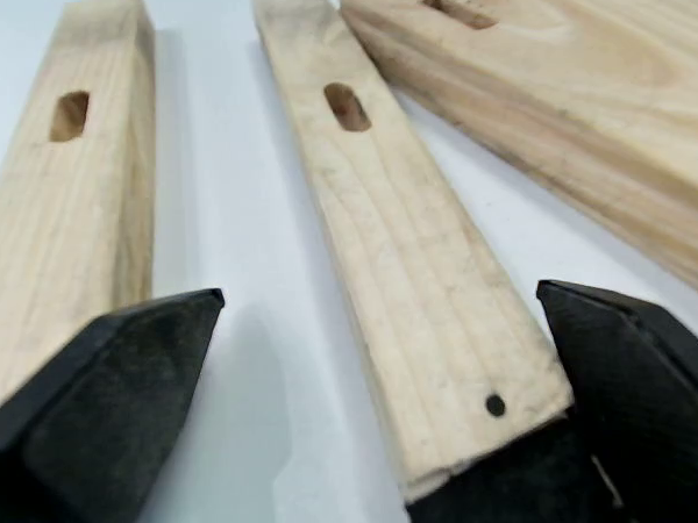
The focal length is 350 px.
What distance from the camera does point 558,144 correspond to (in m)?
0.126

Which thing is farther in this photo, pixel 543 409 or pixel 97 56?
pixel 97 56

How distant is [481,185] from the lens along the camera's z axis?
0.141 meters

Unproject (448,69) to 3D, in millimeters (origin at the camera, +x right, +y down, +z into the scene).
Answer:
(42, -81, 151)

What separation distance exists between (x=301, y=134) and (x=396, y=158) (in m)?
0.033

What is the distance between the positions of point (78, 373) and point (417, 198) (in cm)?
8.8

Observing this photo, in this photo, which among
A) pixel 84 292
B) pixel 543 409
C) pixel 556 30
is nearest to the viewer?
pixel 543 409

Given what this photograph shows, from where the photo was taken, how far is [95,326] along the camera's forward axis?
63 millimetres

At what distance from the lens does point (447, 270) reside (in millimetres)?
90

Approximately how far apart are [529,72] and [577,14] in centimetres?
6.2

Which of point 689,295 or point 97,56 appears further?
point 97,56

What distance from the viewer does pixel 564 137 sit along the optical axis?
4.87 inches

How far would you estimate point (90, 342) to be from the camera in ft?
0.196

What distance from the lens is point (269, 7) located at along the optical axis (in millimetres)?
182

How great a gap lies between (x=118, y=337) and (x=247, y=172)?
0.104 m

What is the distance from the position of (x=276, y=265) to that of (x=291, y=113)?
5.2 cm

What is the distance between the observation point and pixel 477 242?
9.5 cm

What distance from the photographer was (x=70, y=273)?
9.4 centimetres

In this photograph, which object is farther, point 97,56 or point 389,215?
point 97,56

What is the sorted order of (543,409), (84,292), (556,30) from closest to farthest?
(543,409)
(84,292)
(556,30)

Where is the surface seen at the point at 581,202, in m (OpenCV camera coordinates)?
(0.086, -0.022, 0.129)

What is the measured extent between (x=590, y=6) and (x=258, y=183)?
17.6 cm

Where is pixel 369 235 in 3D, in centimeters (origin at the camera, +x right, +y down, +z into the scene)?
(0.6, -0.7, 9.8)
